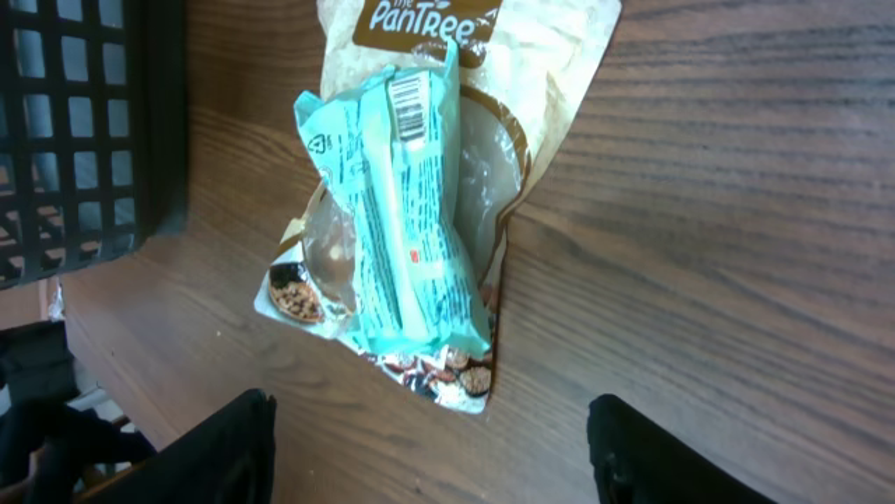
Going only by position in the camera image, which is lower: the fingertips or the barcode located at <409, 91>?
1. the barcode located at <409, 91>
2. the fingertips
2
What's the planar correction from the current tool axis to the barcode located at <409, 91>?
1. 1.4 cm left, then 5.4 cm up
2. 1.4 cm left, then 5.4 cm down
1
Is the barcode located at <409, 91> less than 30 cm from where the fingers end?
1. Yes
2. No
1
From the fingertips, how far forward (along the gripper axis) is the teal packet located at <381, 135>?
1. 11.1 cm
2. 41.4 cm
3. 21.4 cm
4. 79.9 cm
1
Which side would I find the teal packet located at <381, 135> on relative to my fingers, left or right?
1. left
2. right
1
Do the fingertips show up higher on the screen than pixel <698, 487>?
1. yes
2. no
1
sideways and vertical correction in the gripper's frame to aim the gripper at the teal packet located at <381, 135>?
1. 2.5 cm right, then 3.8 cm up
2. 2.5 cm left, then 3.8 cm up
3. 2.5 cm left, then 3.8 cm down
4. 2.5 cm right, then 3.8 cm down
2
